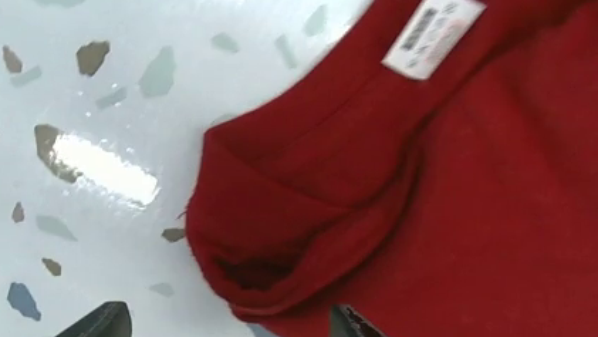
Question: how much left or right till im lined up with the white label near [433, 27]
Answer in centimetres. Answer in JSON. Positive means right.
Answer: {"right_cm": 6.1}

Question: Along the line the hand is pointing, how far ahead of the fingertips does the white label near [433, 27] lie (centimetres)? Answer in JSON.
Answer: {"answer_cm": 7.0}

